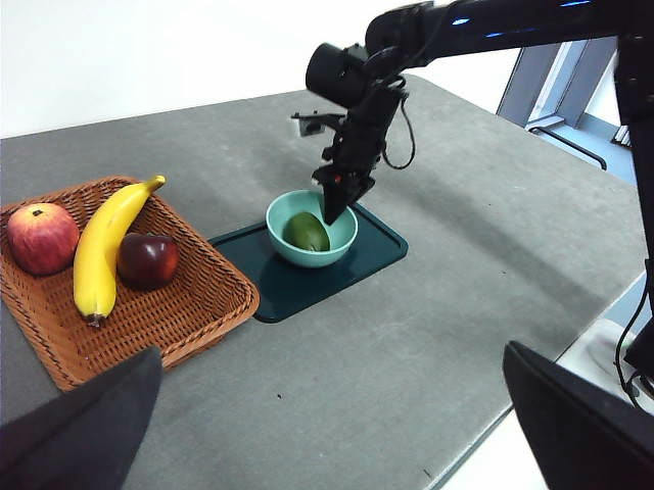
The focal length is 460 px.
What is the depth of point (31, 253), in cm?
49.3
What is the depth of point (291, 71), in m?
1.056
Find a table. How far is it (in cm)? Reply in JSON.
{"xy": [409, 337], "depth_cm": 56.3}
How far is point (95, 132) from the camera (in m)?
0.794
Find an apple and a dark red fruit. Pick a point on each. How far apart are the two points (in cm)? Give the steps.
Apple: pixel (41, 238), depth ≈ 49.1 cm
Dark red fruit: pixel (148, 259), depth ≈ 50.2 cm
Gap in the image plane ≈ 11.1 cm
Depth gap = 50.2 − 49.1 = 1.1 cm
Straight-line distance = √(gap in the image plane² + depth gap²) = √(11.1² + 1.1²) = 11.2 cm
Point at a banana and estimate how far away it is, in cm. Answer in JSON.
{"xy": [107, 245], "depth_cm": 52.4}
